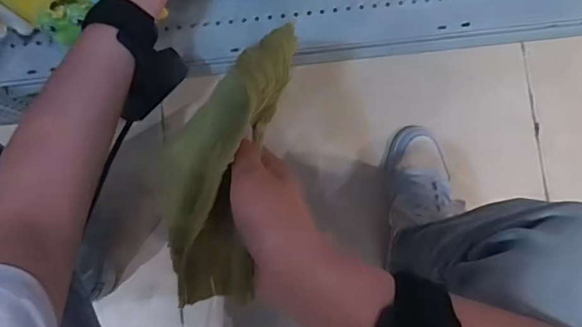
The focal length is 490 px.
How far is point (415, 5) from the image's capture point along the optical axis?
24.71 inches

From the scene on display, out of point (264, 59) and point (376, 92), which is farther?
point (376, 92)

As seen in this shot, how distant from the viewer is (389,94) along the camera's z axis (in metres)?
0.84

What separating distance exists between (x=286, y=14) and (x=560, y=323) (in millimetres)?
481

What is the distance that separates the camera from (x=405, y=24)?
2.066ft

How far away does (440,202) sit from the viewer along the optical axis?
0.71 metres

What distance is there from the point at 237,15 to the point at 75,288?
39.2cm

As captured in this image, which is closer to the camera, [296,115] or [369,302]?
[369,302]

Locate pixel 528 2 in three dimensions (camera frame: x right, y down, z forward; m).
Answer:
(0.303, -0.206, 0.625)

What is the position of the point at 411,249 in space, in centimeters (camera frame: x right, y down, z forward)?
(14.4, 10.2, 58.4)

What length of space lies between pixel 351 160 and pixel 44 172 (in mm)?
528

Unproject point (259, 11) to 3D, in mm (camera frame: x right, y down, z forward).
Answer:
(-41, -197, 635)

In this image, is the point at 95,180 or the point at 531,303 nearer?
the point at 531,303

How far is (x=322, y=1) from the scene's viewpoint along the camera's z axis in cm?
63.2

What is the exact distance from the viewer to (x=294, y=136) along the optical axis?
0.81m

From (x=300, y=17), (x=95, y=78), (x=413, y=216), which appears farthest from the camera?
(x=413, y=216)

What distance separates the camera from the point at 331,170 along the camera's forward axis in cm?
78.0

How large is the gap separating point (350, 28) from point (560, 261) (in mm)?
428

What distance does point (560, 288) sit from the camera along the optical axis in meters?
0.28

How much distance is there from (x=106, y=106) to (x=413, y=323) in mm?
253

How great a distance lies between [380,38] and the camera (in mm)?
637

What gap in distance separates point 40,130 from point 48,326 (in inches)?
5.19

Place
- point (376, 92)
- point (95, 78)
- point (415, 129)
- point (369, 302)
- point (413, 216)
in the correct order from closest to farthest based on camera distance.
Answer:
point (369, 302), point (95, 78), point (413, 216), point (415, 129), point (376, 92)
